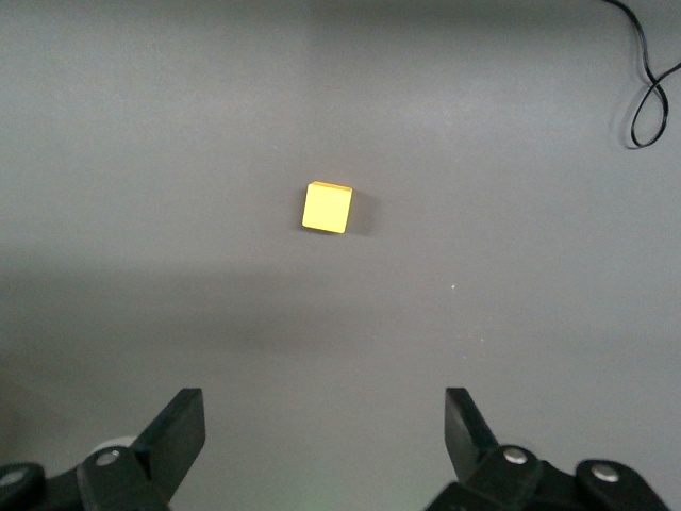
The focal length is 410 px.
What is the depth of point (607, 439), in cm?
58.0
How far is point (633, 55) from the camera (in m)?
0.471
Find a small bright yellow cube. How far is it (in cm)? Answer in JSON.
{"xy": [327, 201], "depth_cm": 47.4}
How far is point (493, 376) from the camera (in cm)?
56.6
